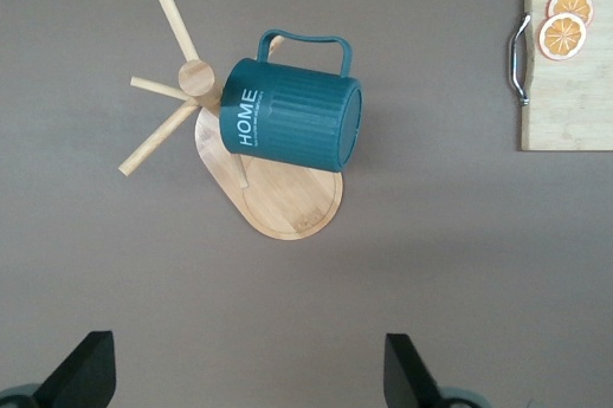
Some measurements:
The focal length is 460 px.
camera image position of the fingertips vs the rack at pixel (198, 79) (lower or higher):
lower
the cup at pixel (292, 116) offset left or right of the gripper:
right: 2.1 cm
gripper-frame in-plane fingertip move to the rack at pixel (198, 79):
left: 4.3 cm / up: 12.1 cm
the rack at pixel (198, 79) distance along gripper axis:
15.3 cm
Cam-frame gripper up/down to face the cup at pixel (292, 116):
up
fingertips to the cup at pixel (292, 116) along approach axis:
19.3 cm
